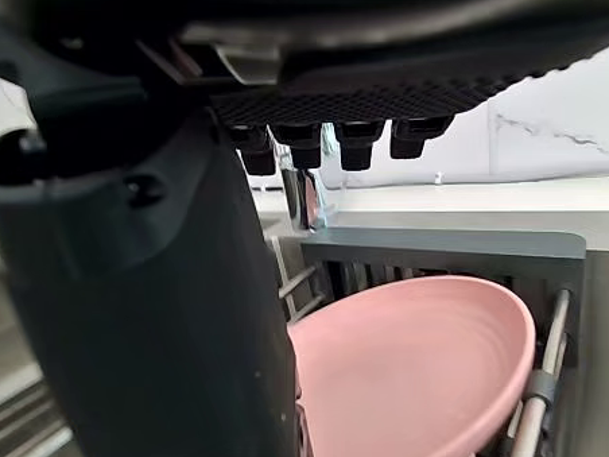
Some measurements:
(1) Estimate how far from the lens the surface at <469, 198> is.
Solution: 39 cm
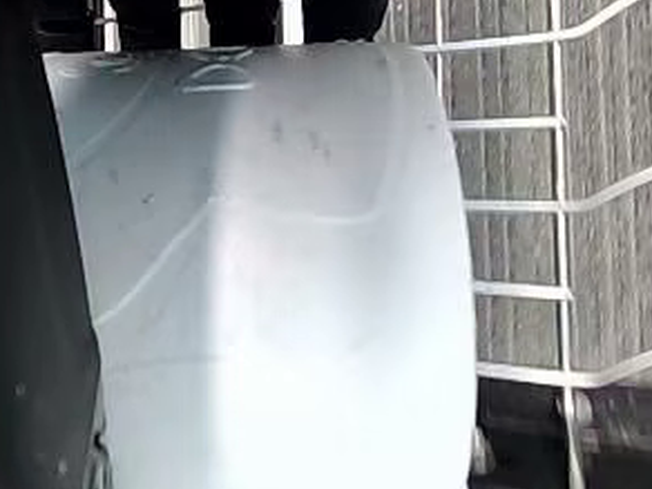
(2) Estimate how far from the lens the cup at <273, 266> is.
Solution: 9 cm
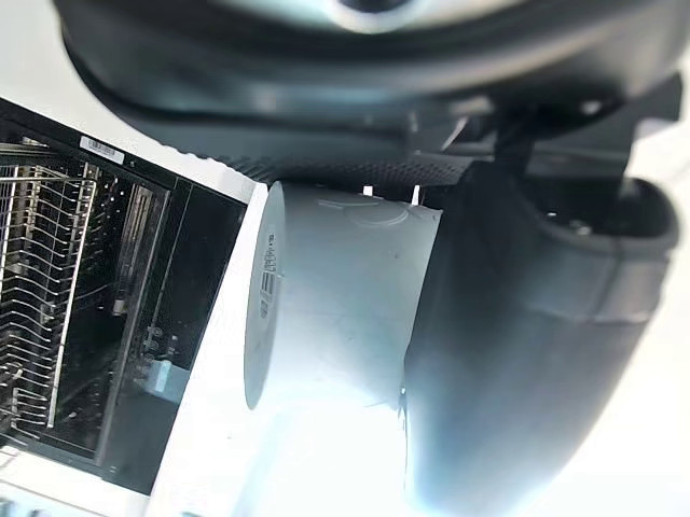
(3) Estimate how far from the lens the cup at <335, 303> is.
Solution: 8 cm
